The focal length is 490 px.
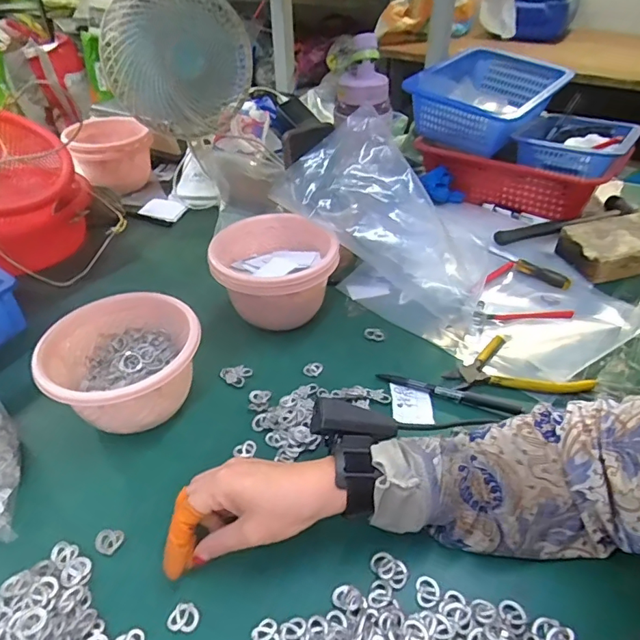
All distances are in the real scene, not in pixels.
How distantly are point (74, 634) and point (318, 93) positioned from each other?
37.74 inches

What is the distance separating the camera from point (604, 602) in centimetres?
35.2

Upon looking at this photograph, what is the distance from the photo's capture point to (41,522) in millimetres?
418

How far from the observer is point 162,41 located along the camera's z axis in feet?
2.30

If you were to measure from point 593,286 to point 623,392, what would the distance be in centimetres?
19.6

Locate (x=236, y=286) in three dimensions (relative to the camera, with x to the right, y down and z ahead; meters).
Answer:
(-0.092, -0.037, 0.541)

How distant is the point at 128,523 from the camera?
16.29 inches

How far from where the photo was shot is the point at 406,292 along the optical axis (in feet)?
1.99

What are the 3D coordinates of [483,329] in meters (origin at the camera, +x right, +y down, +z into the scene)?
(0.199, 0.011, 0.595)

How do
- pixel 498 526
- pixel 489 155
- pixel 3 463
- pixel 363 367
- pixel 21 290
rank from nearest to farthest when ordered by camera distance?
pixel 498 526 → pixel 3 463 → pixel 363 367 → pixel 21 290 → pixel 489 155

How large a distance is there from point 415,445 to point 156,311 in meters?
0.30

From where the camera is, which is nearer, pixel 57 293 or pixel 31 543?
pixel 31 543

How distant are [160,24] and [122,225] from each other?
28.8cm

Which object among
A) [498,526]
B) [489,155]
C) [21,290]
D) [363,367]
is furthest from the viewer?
[489,155]

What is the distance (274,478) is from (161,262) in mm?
477

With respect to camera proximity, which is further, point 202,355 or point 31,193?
point 31,193

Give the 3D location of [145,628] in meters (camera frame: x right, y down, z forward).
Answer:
(-0.126, 0.222, 0.353)

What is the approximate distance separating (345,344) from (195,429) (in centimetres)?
19.9

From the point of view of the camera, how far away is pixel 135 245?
0.78 metres

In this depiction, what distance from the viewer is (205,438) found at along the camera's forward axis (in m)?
0.48

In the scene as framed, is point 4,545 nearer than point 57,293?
Yes

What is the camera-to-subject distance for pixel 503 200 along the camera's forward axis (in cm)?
81.8

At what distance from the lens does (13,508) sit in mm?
427
